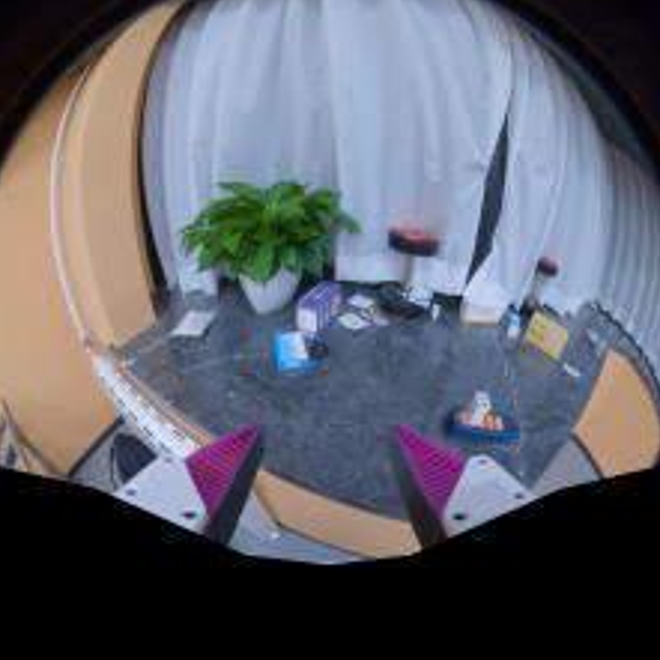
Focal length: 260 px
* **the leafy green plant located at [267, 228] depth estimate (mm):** 567
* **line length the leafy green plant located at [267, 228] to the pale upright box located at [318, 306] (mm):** 241
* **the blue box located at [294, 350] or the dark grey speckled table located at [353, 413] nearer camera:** dark grey speckled table
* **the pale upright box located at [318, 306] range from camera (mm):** 687
